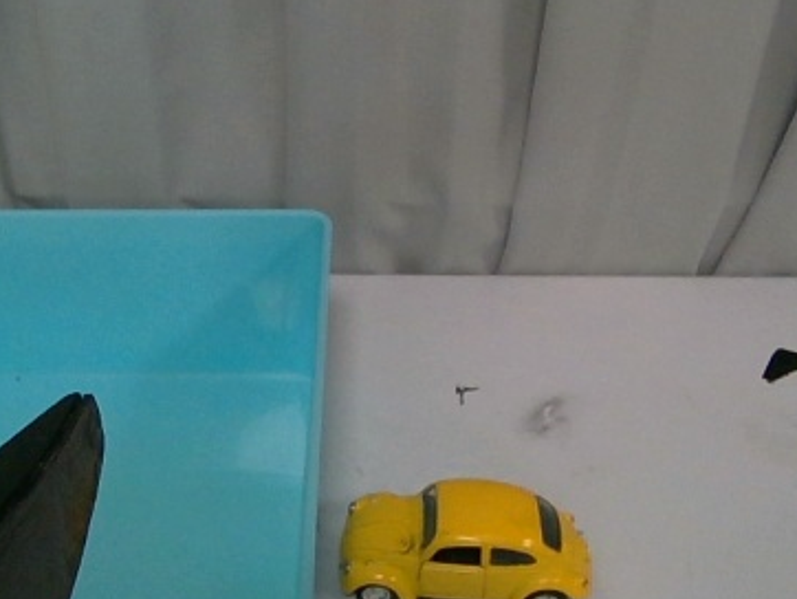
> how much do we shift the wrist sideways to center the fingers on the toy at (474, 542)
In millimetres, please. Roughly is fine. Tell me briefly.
For the toy at (474, 542): 36 mm right.
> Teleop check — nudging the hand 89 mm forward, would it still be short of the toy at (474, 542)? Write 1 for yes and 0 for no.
1
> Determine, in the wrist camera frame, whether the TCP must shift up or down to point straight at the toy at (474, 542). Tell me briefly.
Down, in its own frame.
